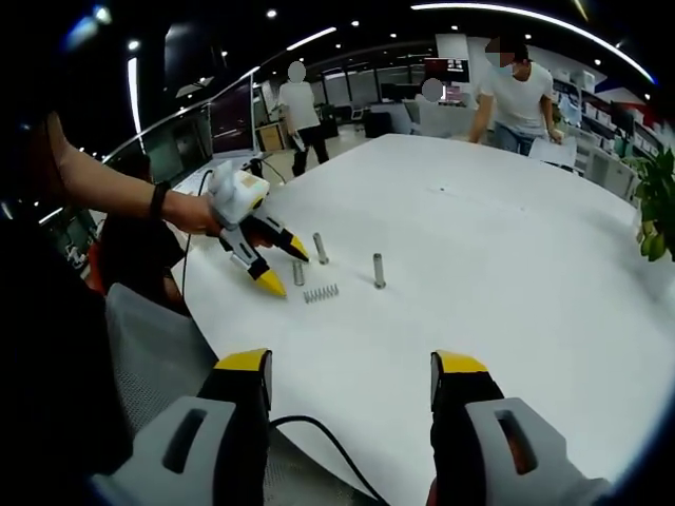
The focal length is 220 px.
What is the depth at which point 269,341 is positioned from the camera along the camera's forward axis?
279 millimetres

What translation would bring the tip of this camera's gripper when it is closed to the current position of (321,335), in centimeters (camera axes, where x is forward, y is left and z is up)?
(15.0, 3.6, -3.9)

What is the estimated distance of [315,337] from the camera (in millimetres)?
274

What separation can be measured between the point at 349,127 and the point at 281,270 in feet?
17.86

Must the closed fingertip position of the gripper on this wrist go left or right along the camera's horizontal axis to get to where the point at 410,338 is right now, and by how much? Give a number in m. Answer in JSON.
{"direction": "right", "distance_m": 0.074}

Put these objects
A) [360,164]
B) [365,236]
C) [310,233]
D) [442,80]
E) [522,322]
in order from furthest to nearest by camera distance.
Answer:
[442,80]
[360,164]
[310,233]
[365,236]
[522,322]

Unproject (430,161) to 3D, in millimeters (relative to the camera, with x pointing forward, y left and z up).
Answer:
(678, -290, 329)

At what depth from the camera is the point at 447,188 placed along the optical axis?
513 mm

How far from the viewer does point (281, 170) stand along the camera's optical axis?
348.3 centimetres

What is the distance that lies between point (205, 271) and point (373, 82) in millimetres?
5824

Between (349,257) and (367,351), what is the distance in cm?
17.2

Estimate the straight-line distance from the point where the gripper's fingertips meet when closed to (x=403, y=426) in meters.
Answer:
0.13

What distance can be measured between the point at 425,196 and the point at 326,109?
17.300 ft

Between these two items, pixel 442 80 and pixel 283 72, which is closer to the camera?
pixel 442 80

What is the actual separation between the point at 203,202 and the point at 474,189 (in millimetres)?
594

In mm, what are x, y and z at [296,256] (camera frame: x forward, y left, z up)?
(371, 83, 2)

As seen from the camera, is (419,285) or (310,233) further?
(310,233)

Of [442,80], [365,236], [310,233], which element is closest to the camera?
[365,236]

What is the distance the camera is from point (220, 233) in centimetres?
27.4

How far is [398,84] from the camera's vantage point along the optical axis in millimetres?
4040

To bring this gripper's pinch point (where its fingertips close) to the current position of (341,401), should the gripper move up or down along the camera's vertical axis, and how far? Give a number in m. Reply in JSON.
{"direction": "down", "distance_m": 0.094}

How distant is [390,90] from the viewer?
13.476 feet

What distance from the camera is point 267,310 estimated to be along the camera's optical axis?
0.32 m

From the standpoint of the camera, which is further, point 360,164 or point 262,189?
point 360,164

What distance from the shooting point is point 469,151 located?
743 mm

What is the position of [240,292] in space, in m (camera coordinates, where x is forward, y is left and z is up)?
(0.359, 0.185, -0.061)

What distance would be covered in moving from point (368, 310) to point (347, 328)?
3.8 centimetres
